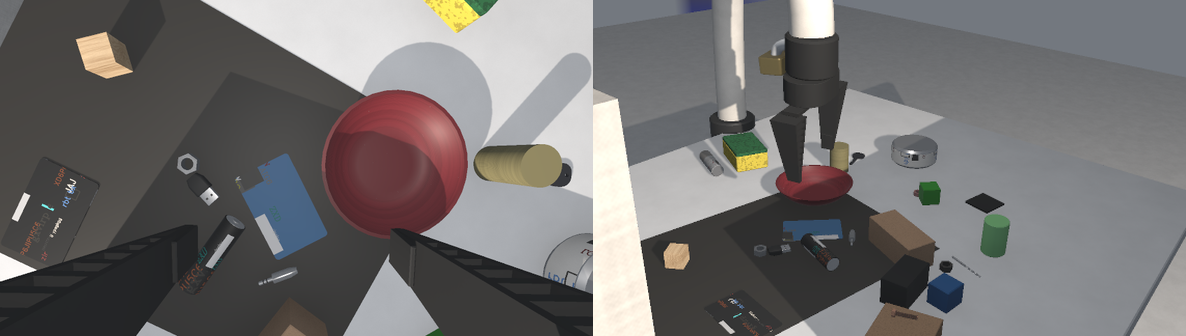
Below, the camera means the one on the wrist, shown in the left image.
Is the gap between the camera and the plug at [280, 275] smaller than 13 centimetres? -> no
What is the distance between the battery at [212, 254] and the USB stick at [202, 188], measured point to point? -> Estimated: 5.7 centimetres.
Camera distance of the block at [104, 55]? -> The depth is 19.7 centimetres.
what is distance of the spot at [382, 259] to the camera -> 24.3 centimetres.
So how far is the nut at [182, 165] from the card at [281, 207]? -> About 9.4 centimetres apart.
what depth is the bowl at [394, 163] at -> Estimated at 23.4 centimetres.
